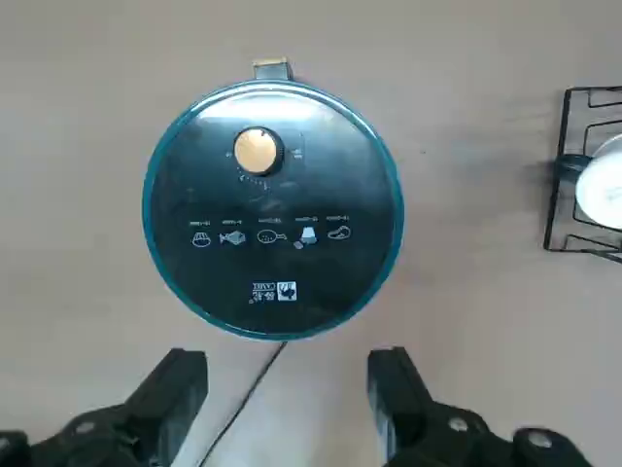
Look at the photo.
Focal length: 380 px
1. I need to know which of the point at column 73, row 293 and the point at column 233, row 235 is farther from the camera.
the point at column 73, row 293
2. depth from camera for the point at column 165, row 290
I need it in millimeters. A rough figure will do.
595 mm
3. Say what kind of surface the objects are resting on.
A plain, pale beige surface
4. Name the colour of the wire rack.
Black
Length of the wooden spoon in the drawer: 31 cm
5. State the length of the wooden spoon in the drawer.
The wooden spoon in the drawer is 31 cm long.
6. depth from camera for the knob at column 258, row 149
I need it in millimeters. A rough figure will do.
266 mm
7. What distance is the point at column 270, row 435 from the camera at in millimeters? A rough figure will do.
644 mm
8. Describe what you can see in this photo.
A round, dark appliance with a dial and a row of food icons sits on a pale surface, with a cord running from it toward the bottom of the view. At the right edge, a black wire rack holds something white. Two dark gripper parts reach in from the bottom corners.
